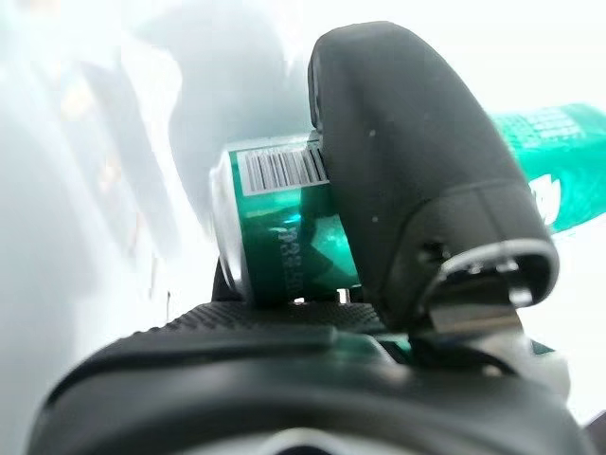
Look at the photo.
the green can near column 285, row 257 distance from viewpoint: 8cm
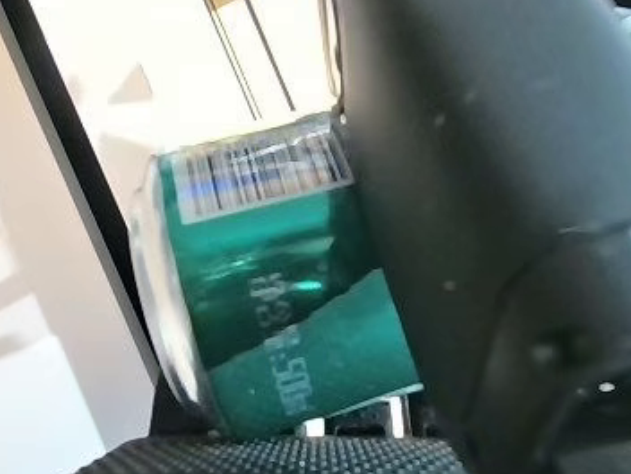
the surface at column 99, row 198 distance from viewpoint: 29cm
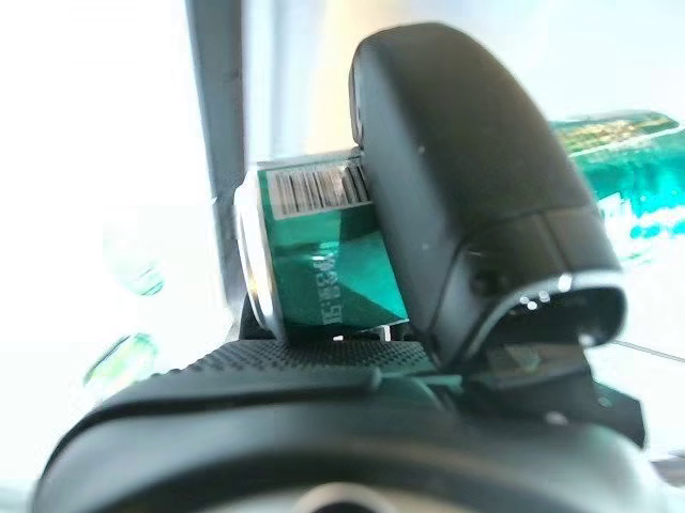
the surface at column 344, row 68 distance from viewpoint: 29cm
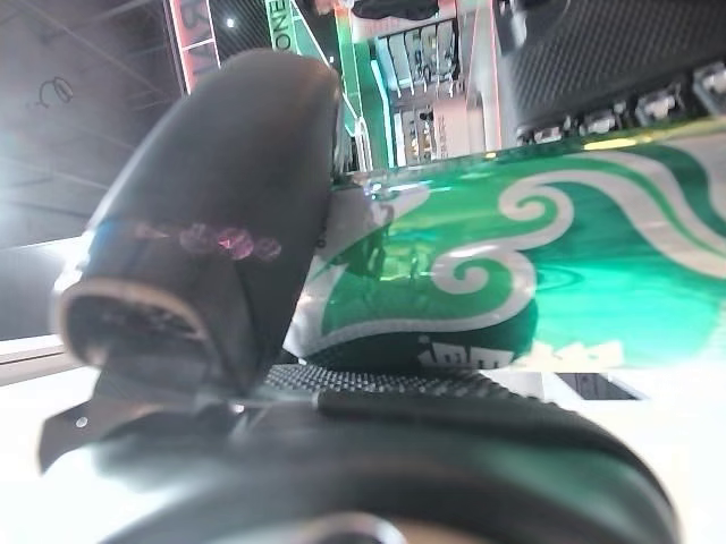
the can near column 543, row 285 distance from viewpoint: 7cm
